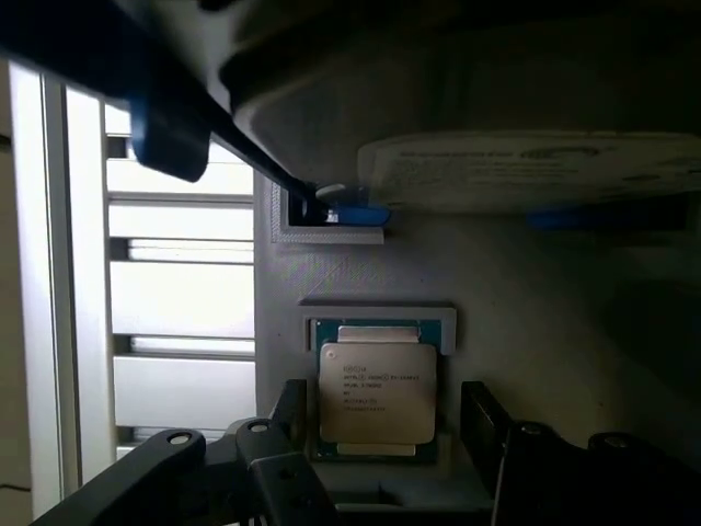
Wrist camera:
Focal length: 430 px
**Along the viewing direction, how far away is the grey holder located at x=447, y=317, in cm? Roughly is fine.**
Roughly 15 cm from the viewpoint.

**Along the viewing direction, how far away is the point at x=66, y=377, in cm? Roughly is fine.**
Roughly 17 cm from the viewpoint.

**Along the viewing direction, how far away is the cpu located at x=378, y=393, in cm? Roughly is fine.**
Roughly 15 cm from the viewpoint.

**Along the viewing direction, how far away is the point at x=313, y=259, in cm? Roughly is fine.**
Roughly 16 cm from the viewpoint.

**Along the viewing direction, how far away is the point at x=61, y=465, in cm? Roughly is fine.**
Roughly 18 cm from the viewpoint.

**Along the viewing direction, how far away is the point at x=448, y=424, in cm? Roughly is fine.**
Roughly 16 cm from the viewpoint.

